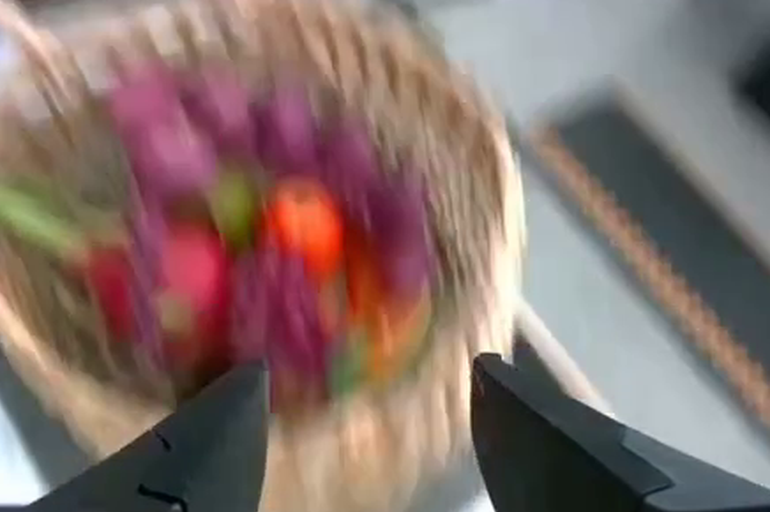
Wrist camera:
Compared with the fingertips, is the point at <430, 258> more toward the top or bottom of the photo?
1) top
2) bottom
1)
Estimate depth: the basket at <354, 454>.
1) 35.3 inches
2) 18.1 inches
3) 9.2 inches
3)
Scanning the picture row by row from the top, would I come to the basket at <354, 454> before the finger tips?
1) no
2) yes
1)
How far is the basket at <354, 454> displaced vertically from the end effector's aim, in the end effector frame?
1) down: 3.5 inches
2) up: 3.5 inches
1)
